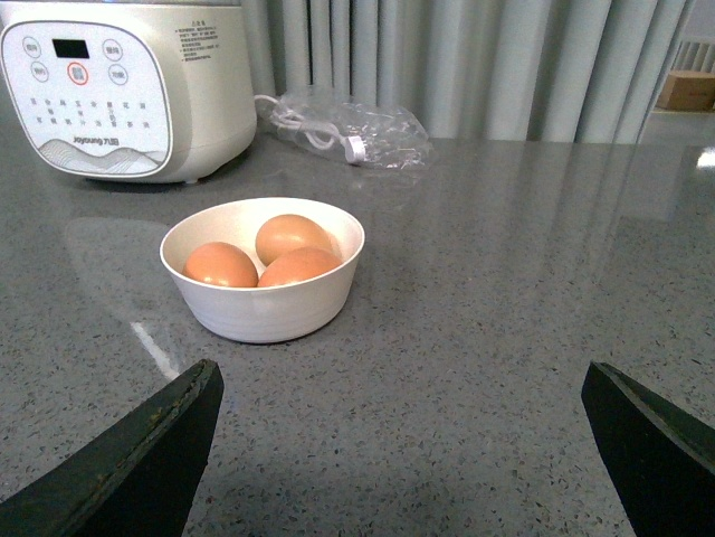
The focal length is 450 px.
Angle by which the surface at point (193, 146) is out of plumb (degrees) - 10 deg
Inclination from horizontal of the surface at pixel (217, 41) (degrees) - 86 deg
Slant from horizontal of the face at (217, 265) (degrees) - 18 deg
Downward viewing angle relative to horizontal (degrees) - 31 deg
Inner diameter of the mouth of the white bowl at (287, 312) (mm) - 110 millimetres
